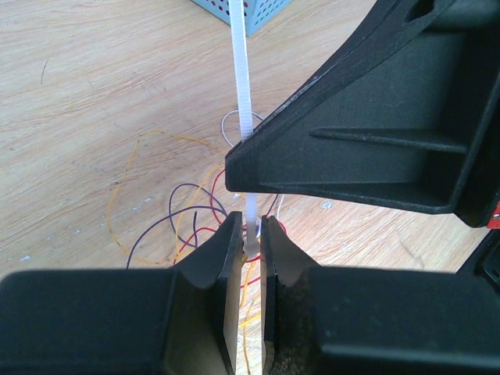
The Euclidean distance from the gripper fingertips to the pale blue basket near column 255, row 12 is forty-one centimetres.
The Euclidean distance from the gripper fingertips to the thin white strip near column 237, row 16 is nine centimetres.
